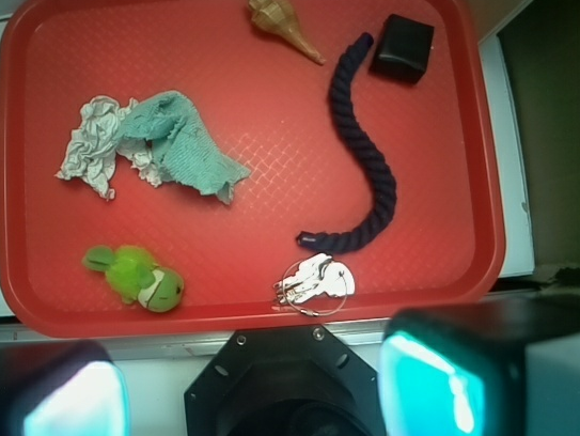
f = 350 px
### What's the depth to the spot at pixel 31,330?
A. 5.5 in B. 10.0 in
B

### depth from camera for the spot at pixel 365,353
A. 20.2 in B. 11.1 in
B

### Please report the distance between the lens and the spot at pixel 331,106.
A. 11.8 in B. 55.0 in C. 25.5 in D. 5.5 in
A

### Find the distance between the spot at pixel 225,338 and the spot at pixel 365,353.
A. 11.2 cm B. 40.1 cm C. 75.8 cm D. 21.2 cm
A

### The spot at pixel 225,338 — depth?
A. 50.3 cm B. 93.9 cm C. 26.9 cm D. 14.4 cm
C

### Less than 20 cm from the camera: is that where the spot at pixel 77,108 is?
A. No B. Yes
A

